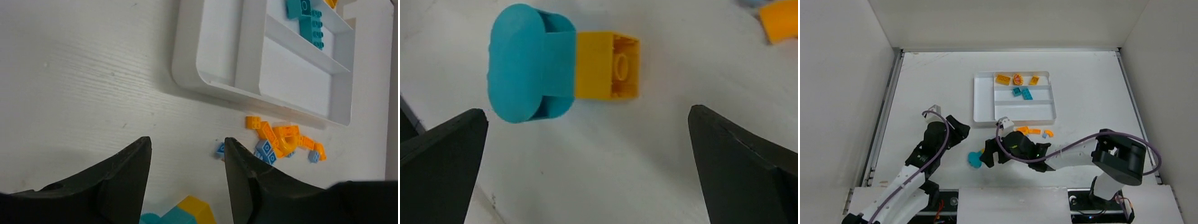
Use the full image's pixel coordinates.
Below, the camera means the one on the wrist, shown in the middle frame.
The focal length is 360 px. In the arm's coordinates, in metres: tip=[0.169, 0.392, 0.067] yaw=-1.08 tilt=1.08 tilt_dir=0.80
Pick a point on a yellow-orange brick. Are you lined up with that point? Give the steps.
Yellow-orange brick: pixel (611, 66)
Going straight down, the gripper lands at: (632, 113)
Offset right in the picture ~ 0.005 m (measured in the arm's xy plane; from this camera angle, the point appears left of the landing spot)
Offset up in the picture ~ 0.021 m
Picture right, in the arm's axes = (cos(yaw), sin(yaw)) = (cos(-1.08), sin(-1.08)) = (0.471, -0.882)
Picture up, in the arm's axes = (-sin(yaw), cos(yaw)) = (0.882, 0.471)
Move = offset right * picture right + offset up * picture up = 0.005 * (0.471, -0.882) + 0.021 * (0.882, 0.471) = (0.021, 0.005) m
Target = tip + move = (0.169, 0.392) + (0.021, 0.005) = (0.190, 0.397) m
Distance to move = sqrt(0.021**2 + 0.005**2) = 0.022 m
Lined up (within 0.02 m)? 0.022 >= 0.02, so no
